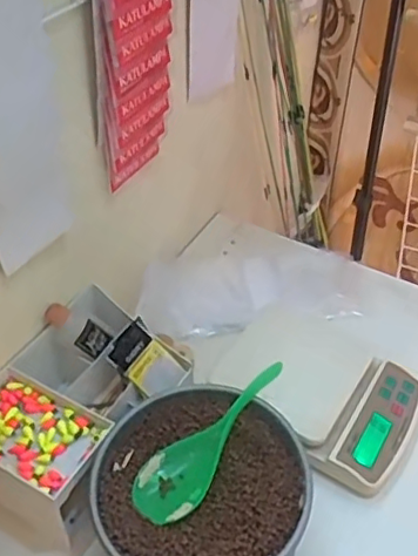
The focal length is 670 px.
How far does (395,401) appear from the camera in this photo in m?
0.766

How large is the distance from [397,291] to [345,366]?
128mm

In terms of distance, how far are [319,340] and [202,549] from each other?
345 millimetres

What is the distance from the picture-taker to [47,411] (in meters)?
0.703

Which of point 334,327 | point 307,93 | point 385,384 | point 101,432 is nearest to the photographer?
point 101,432

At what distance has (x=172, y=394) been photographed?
69.5cm

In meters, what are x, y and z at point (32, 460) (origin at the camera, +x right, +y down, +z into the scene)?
(-0.167, 0.171, 0.668)

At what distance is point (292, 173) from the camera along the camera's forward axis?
1004 mm

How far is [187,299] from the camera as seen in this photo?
882mm

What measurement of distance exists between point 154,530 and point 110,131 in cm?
39.2

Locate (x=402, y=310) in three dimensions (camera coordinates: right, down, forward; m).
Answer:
(0.261, 0.043, 0.898)

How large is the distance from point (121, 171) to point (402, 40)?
0.508 m

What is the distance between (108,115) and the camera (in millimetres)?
692

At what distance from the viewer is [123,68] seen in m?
0.660

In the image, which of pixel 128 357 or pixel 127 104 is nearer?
pixel 127 104

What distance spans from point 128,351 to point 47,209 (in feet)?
0.616

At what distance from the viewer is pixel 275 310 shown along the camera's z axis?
0.868 m

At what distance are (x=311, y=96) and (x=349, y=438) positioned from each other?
72.0cm

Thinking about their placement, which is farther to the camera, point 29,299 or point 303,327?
point 303,327

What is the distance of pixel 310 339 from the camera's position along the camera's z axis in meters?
0.877

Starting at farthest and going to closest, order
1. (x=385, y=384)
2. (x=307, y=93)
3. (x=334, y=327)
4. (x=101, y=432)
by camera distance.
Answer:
(x=307, y=93) → (x=334, y=327) → (x=385, y=384) → (x=101, y=432)

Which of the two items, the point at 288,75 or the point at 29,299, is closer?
the point at 29,299

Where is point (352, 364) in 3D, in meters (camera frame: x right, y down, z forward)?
(0.188, 0.111, 0.877)
